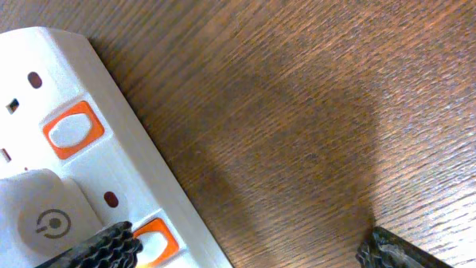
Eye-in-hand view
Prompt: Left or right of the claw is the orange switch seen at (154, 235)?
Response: left

